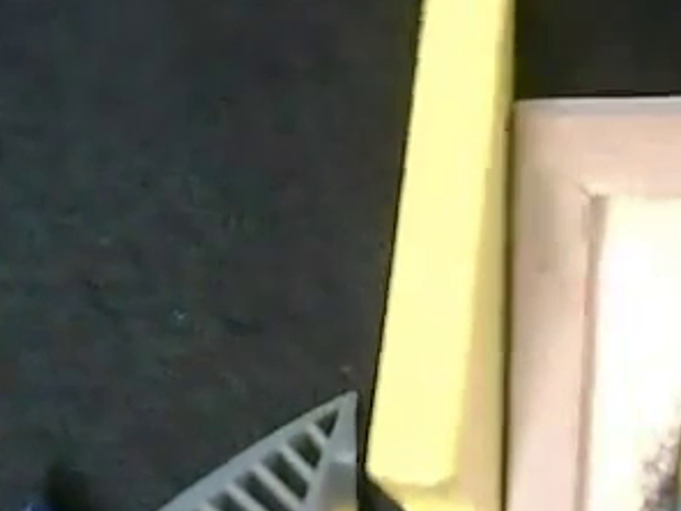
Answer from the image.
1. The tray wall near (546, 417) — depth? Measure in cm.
Roughly 13.5 cm
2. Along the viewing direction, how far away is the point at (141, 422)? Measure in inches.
Roughly 5.6 in
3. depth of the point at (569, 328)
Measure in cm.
Roughly 13.0 cm
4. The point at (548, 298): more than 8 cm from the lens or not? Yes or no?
Yes
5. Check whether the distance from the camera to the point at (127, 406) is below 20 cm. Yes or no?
Yes
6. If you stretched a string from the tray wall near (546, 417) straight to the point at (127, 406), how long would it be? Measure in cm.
Roughly 5.6 cm
